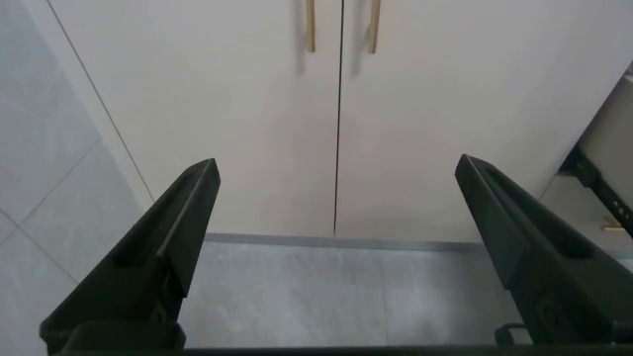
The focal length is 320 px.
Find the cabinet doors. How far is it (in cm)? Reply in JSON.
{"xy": [446, 118], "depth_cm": 51.0}
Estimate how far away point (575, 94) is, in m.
0.468
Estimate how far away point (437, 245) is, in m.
0.817
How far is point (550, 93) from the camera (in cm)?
47.0
